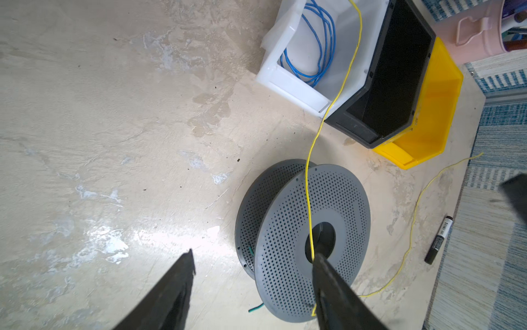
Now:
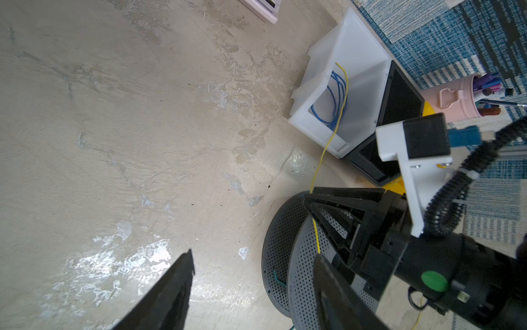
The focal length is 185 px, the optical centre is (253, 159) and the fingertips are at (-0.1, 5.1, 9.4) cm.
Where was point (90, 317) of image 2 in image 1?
[46, 313]
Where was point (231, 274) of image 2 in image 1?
[201, 254]
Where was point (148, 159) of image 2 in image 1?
[77, 143]
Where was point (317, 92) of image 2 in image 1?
[286, 36]
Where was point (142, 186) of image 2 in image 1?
[76, 176]
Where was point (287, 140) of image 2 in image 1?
[259, 103]
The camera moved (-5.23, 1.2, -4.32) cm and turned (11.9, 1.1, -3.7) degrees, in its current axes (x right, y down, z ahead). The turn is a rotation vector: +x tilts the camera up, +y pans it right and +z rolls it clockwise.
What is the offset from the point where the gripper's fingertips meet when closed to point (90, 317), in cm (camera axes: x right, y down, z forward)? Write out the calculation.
Match in image 1: (46, 313)
Lens distortion: small
Without the rotation = (46, 313) rotated by (-11.9, -1.1, 3.7) degrees = (-26, 379)
Shift in x = -26 - 90 = -116 px
Pixels from centre = -26 - 253 = -279 px
Depth = (focal length * move right - pixels from centre * move ahead) / shift = (185 * (-5.23) - (-279) * (-4.32)) / (-116) = (-967.55 - 1205.28) / (-116) = -2172.83 / (-116) = 18.7 cm
Right of the camera ≈ -16.5 cm
Down from the camera ≈ 15.0 cm
From the fingertips = (right, down, depth) - fingertips = (-16.5, 15.0, 18.7) - (-0.1, 5.1, 9.4) = (-16.4, 9.9, 9.3) cm
If I closed now, would that point be between the fingertips? no
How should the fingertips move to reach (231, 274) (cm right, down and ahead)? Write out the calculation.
Match in image 1: (201, 254)
Lens distortion: small
Without the rotation = (201, 254) rotated by (-11.9, -1.1, 3.7) degrees = (181, 306)
Shift in x = 181 - 231 = -50 px
Pixels from centre = 181 - 253 = -72 px
Depth = (focal length * move right - pixels from centre * move ahead) / shift = (185 * (-5.23) - (-72) * (-4.32)) / (-50) = (-967.55 - 311.04) / (-50) = -1278.59 / (-50) = 25.6 cm
Right of the camera ≈ -2.9 cm
Down from the camera ≈ 14.9 cm
From the fingertips = (right, down, depth) - fingertips = (-2.9, 14.9, 25.6) - (-0.1, 5.1, 9.4) = (-2.8, 9.8, 16.2) cm
If I closed now, would that point be between the fingertips? no
